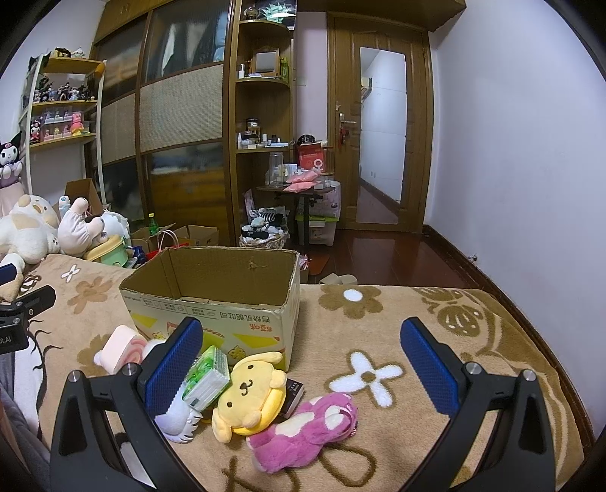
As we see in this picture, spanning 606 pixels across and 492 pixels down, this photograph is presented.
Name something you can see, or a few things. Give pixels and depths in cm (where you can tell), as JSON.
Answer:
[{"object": "pink block", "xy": [121, 346], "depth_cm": 22.2}, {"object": "pink bear plush", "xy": [307, 428], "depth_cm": 16.3}, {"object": "small dark box", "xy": [294, 394], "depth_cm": 22.7}, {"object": "open cardboard box", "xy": [212, 299]}, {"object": "green tissue pack", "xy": [206, 373], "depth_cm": 19.0}, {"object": "yellow dog plush", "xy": [248, 394], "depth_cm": 19.0}]

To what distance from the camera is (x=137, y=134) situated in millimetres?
1132

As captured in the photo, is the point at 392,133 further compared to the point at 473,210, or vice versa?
the point at 392,133

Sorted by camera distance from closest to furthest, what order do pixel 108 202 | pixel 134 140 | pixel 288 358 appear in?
pixel 288 358 → pixel 134 140 → pixel 108 202

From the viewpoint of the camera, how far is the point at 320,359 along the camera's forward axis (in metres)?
0.295

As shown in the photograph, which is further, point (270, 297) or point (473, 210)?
point (473, 210)

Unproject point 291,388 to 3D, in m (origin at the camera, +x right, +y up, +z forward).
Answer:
(-0.012, -0.156, 0.233)

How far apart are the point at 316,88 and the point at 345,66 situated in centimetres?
32.4

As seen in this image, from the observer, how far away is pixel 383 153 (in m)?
1.757

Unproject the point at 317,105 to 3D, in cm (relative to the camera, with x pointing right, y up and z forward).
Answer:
(12.1, 114.3, 157.8)

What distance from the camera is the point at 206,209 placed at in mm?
1434

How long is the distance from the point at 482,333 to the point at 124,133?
2035 mm

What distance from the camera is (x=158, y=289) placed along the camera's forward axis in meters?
0.346

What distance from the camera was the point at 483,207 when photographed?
3.746 feet

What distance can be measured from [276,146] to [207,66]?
0.695 meters

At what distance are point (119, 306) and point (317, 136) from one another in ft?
5.688

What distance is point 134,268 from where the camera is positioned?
0.835m

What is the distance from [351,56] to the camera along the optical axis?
137.2 cm
